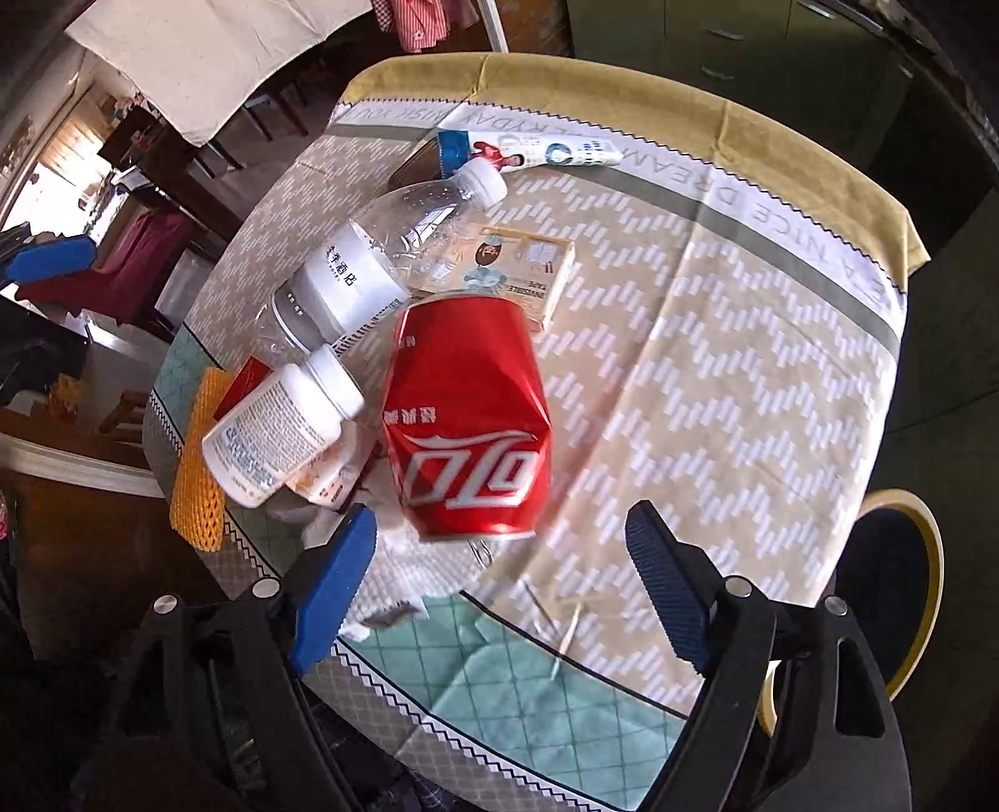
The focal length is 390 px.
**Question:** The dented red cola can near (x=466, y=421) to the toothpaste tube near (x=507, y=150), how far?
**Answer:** around 17.7 cm

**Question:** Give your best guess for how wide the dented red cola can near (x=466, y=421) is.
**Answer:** around 7.1 cm

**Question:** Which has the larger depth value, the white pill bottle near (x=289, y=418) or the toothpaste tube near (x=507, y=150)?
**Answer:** the toothpaste tube

